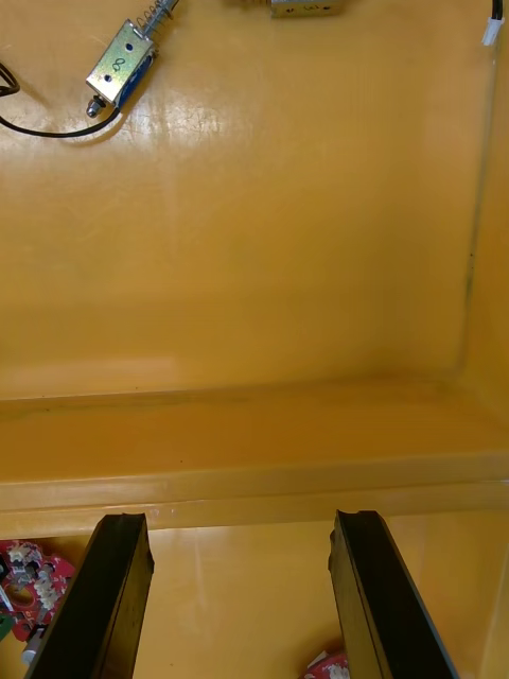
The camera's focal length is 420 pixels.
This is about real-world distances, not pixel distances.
Give an estimate of the distance between point (369, 447) and point (362, 272). Answer: 87 millimeters
Camera distance of point (196, 384)? Answer: 230 millimeters
Give me the depth of point (362, 272). Answer: 213 millimeters
